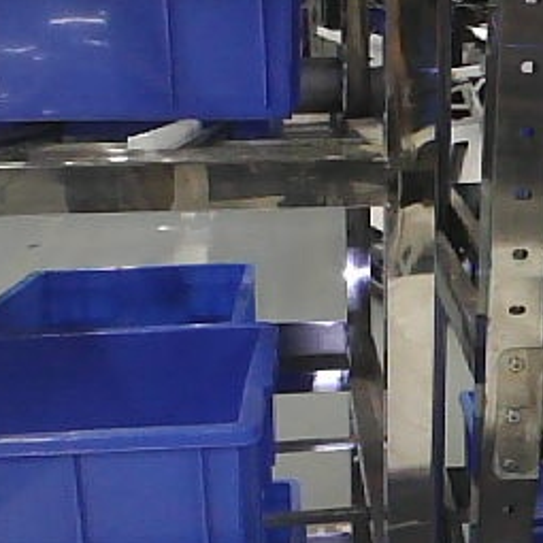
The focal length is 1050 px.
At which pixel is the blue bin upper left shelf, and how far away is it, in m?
(26, 39), 1.111 m
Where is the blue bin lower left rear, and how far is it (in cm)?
(116, 297), 156.7 cm
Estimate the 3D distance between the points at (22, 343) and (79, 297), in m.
0.415
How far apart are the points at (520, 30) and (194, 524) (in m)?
0.470
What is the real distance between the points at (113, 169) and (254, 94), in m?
0.413
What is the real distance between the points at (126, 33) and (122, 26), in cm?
0.8
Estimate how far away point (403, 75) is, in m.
0.741
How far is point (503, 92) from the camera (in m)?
0.771
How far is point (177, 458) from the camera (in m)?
0.844
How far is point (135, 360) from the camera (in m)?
1.157
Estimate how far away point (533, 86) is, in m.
0.771
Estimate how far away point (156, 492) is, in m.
0.858
